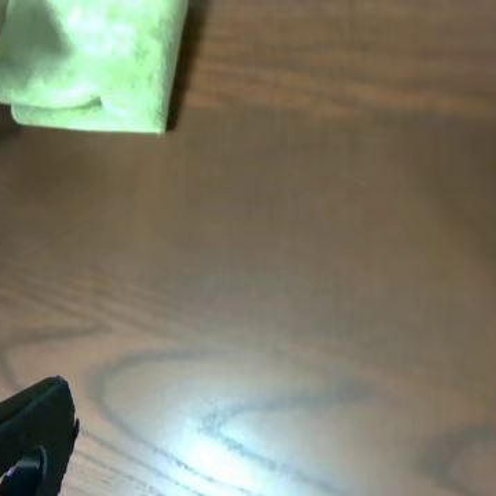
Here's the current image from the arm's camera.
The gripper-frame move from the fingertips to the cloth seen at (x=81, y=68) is 6.0 in left, 2.1 in up and 11.2 in forward.
